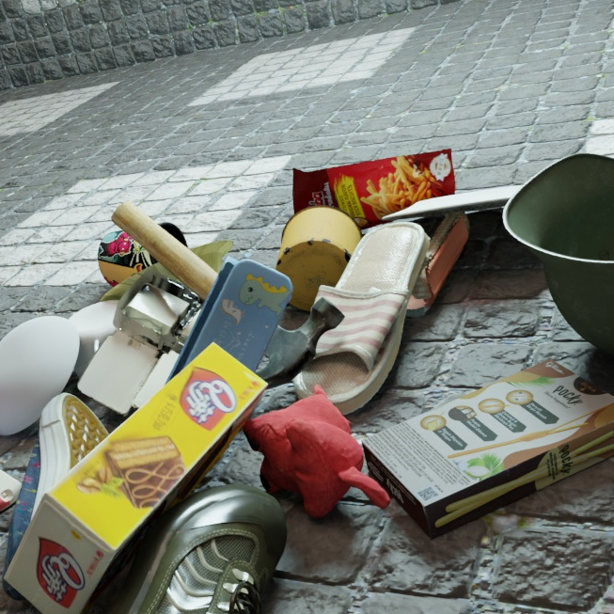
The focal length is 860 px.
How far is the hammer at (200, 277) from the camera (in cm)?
93.3
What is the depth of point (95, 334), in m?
0.97
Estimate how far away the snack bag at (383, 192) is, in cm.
113.9
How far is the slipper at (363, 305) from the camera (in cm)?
88.3
